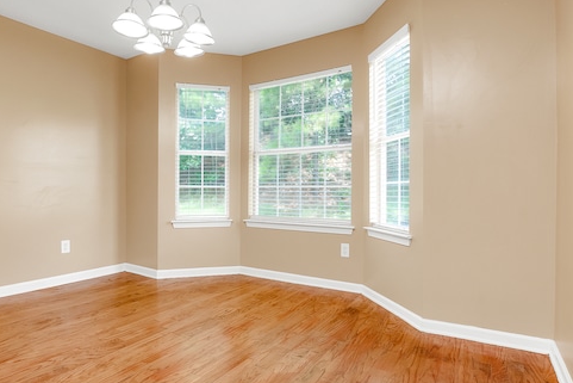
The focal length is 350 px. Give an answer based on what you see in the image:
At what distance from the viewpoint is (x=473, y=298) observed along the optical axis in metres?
2.39

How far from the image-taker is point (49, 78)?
3598 millimetres

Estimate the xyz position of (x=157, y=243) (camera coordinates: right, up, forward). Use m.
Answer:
(-1.48, -0.60, 3.95)

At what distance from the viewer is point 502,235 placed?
230 centimetres

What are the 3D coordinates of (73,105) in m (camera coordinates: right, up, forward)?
(-2.36, 0.95, 3.81)

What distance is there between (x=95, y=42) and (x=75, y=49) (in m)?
0.24

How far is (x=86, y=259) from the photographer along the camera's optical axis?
3.94m

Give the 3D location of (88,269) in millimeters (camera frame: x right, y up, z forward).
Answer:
(-2278, -892, 3950)

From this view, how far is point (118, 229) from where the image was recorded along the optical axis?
13.9 feet

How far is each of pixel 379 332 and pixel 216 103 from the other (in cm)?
304

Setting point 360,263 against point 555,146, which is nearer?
point 555,146

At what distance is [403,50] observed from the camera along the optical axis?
2876 millimetres

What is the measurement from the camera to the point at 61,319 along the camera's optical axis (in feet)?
8.96

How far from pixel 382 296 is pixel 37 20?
4177 mm

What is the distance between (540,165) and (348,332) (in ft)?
5.48

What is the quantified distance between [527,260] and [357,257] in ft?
4.98

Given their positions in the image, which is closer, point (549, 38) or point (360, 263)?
point (549, 38)

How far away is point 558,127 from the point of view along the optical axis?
2121mm

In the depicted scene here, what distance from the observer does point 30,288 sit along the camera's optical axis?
136 inches

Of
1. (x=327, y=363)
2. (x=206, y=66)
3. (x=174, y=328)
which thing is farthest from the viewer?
(x=206, y=66)

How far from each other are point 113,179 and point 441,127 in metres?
3.65

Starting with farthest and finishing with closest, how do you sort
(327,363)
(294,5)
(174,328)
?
(294,5)
(174,328)
(327,363)

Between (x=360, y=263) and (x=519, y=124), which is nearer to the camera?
(x=519, y=124)
